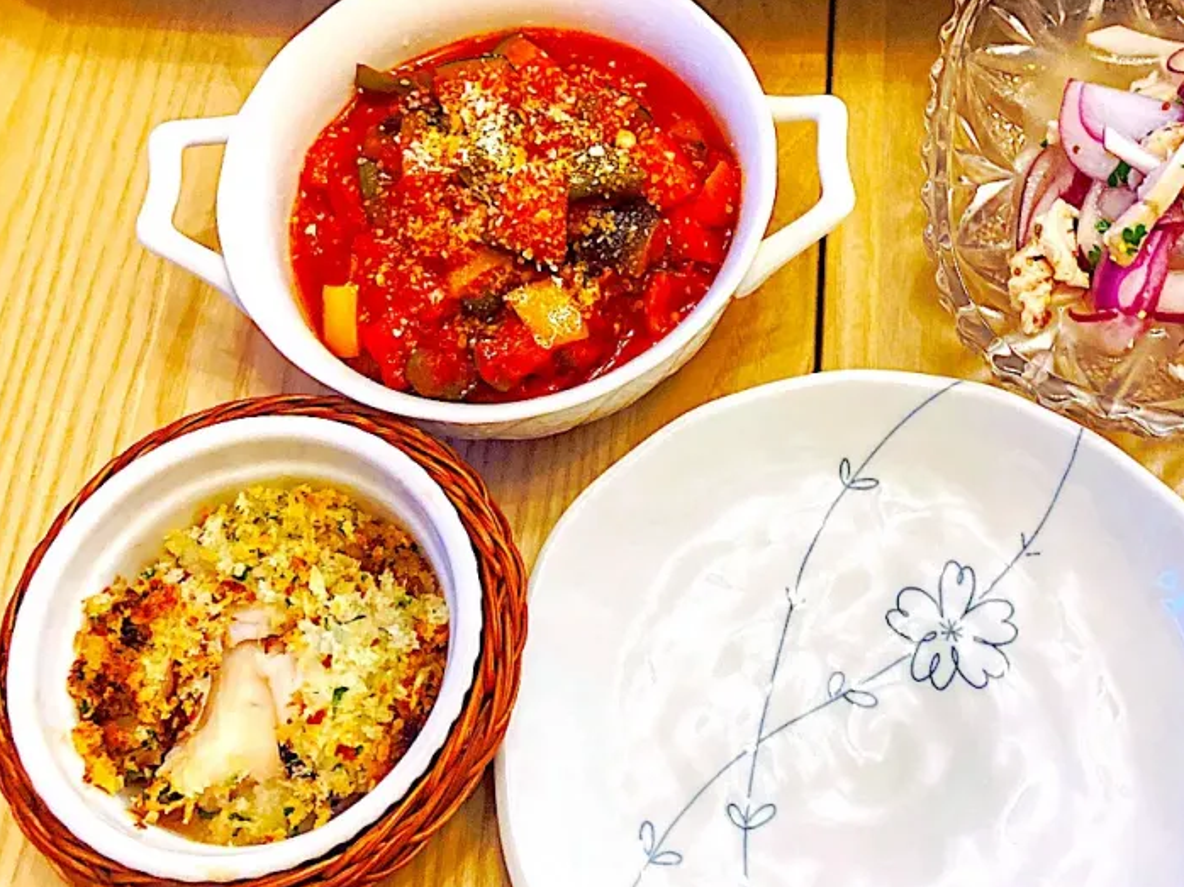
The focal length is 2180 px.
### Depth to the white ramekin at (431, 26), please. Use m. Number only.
0.488

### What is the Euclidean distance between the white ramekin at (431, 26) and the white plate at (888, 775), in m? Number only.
0.190

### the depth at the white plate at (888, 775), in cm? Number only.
45.1

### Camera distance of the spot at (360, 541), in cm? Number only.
44.1

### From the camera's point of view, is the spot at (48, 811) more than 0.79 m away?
no

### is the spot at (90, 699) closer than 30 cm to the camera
no

